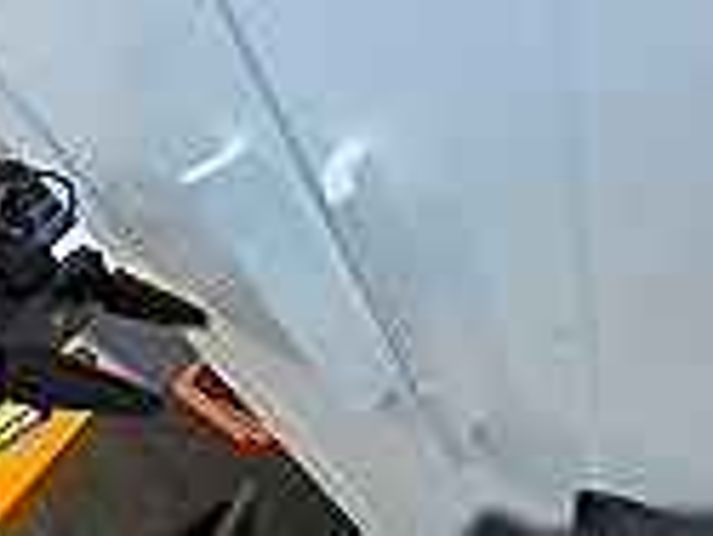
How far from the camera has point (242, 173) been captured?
0.23 metres

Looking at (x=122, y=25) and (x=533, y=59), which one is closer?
(x=533, y=59)

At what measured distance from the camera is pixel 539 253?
17.4 centimetres

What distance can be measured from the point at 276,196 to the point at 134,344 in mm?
1385

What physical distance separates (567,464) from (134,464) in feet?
4.84

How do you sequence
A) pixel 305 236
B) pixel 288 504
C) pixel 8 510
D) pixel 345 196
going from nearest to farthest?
pixel 345 196 → pixel 305 236 → pixel 288 504 → pixel 8 510

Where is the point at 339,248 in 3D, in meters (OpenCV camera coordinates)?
(-0.009, -0.010, 0.243)

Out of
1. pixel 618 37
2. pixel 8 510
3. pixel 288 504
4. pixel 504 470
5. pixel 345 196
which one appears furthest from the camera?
pixel 8 510

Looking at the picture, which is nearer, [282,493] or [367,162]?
[367,162]

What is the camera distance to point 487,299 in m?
0.21

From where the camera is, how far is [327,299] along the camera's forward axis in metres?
0.28

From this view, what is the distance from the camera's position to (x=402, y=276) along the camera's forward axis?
0.20 meters

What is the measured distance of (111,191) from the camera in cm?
38.5

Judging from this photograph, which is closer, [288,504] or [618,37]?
[618,37]

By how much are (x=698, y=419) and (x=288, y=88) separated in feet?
0.64

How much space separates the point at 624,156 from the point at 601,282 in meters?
0.05

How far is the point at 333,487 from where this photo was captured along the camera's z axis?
84.5 centimetres

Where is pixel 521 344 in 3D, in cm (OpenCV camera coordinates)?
(7.2, 3.4, 22.1)

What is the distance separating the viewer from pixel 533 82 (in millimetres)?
131

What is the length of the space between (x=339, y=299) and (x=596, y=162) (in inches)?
6.59

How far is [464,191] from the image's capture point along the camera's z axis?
17.2cm

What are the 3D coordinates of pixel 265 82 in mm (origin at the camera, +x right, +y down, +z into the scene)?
(-35, -71, 189)

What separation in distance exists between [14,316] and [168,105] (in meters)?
0.13
